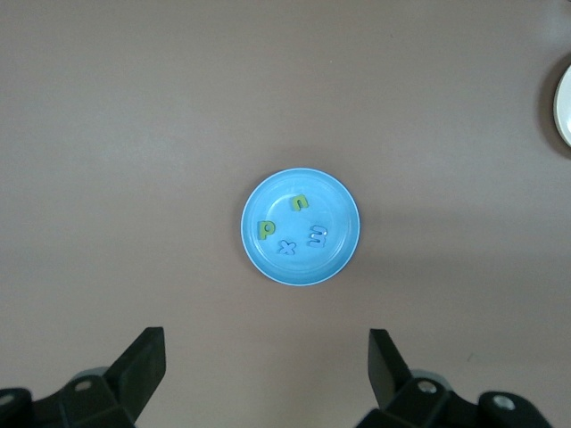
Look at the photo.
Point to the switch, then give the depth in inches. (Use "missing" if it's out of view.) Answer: missing
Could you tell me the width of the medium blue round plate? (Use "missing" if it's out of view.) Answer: 7.8 inches
